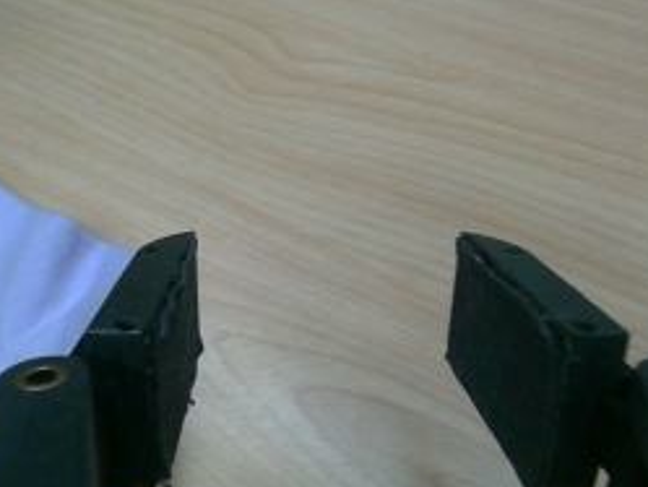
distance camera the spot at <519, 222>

17.9 cm

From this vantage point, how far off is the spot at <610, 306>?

16.1 cm

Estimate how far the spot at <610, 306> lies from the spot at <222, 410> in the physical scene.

10.9 cm

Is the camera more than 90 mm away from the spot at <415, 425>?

yes

